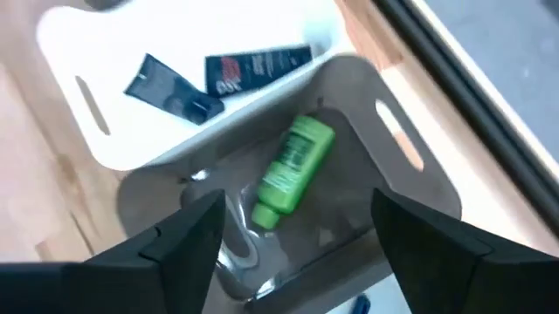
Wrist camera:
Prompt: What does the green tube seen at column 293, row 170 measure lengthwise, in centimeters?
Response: 10.3 cm

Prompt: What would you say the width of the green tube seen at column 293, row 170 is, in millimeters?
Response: 35 mm

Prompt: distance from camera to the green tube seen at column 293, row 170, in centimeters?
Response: 23.7 cm

